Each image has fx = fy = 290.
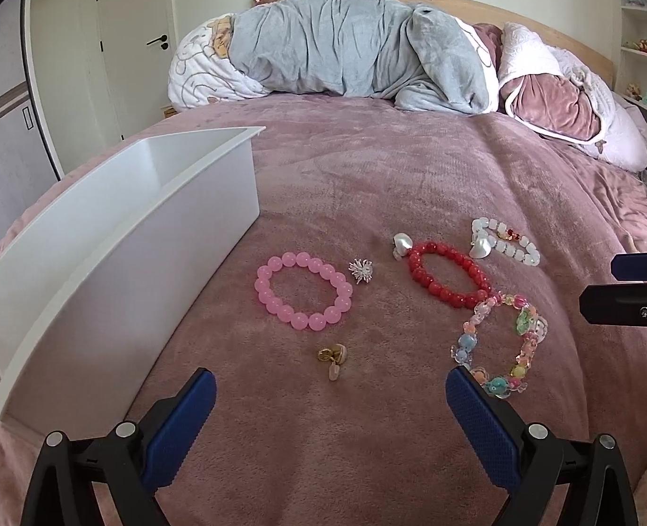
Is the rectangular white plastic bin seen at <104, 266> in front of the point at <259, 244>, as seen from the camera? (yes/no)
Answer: Yes
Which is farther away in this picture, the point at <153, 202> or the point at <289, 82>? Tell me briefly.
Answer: I think the point at <289, 82>.
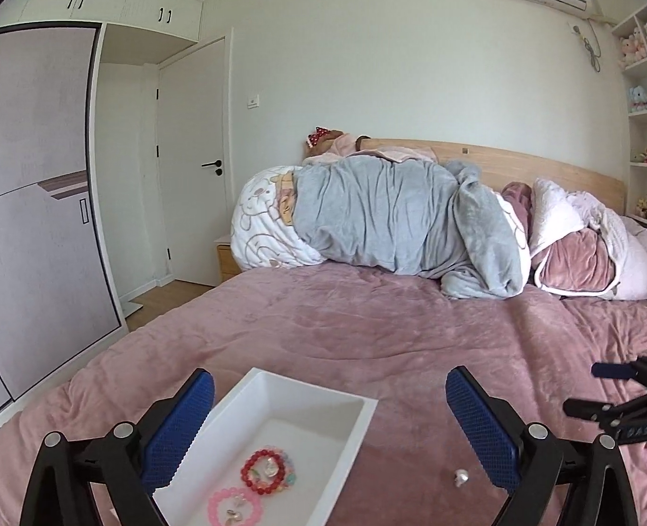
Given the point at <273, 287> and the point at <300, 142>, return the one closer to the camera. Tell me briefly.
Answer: That would be the point at <273, 287>.
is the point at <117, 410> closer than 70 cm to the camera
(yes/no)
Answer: Yes
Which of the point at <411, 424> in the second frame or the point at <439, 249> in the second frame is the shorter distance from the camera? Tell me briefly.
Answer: That's the point at <411, 424> in the second frame.
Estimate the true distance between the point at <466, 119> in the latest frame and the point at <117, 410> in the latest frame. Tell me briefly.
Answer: My estimate is 175.5 cm.
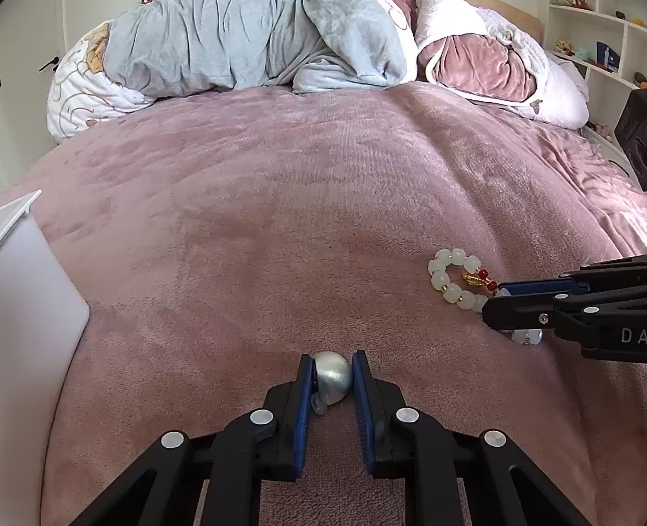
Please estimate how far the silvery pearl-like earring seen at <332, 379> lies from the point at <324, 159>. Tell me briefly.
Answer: About 21.8 cm apart.
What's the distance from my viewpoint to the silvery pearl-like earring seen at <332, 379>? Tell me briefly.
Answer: The silvery pearl-like earring seen at <332, 379> sits about 11.0 cm away.
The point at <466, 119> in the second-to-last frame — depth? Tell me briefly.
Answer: Maybe 126.2 cm.
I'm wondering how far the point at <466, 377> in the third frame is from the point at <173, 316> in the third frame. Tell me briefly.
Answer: About 15.8 cm.
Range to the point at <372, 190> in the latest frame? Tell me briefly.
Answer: Maybe 22.2 cm.
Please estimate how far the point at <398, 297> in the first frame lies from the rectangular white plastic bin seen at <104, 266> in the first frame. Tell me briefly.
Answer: Looks like 18.8 cm.
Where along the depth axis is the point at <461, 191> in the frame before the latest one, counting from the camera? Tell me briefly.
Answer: 86.9 cm from the camera.
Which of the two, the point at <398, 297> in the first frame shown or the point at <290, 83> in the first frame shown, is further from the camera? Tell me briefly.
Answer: The more distant is the point at <290, 83> in the first frame shown.
